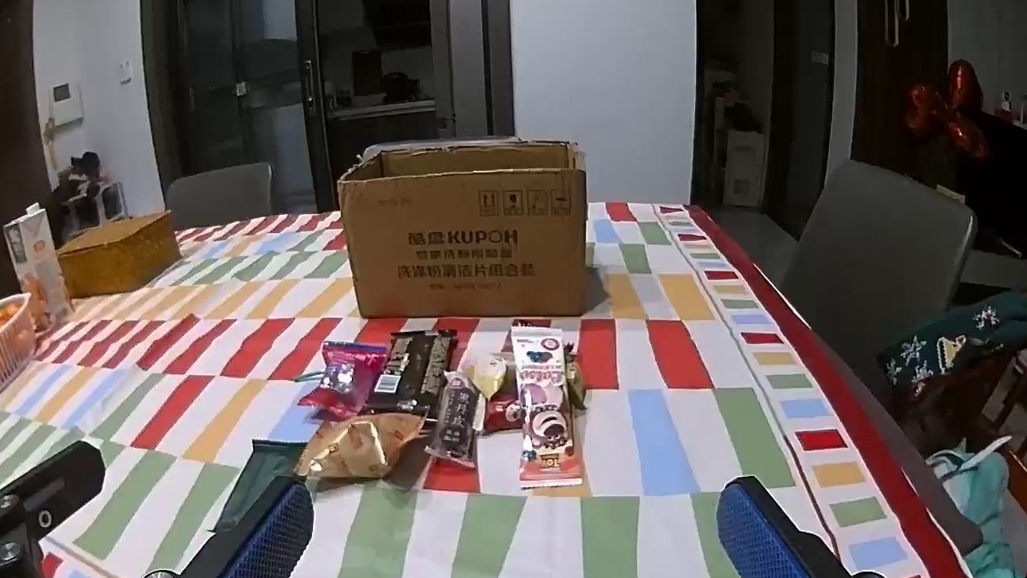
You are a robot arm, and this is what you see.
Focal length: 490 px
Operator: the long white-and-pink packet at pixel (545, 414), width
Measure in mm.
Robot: 34 millimeters
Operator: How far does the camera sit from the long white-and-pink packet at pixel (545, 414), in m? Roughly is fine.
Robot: 0.33 meters
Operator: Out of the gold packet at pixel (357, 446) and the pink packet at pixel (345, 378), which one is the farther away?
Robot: the pink packet
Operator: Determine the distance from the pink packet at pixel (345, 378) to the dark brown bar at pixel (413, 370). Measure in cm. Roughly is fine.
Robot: 6 centimeters
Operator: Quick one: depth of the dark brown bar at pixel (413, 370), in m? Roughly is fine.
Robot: 0.40 meters
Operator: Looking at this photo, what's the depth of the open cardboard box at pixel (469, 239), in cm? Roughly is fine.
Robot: 46 centimeters
